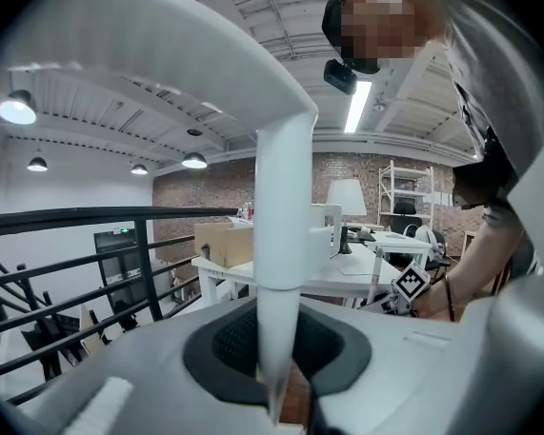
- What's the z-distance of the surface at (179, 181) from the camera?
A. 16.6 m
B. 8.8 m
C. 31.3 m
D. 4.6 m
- D
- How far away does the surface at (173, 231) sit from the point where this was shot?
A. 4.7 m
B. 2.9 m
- A
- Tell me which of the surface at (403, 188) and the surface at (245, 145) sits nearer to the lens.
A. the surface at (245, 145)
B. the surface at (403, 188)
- B
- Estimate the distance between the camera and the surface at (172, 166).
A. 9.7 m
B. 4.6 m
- B
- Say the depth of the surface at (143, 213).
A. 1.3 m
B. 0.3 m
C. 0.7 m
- C
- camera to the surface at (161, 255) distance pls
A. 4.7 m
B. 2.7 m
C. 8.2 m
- A
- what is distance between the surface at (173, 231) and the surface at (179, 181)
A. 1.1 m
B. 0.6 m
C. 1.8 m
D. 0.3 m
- C
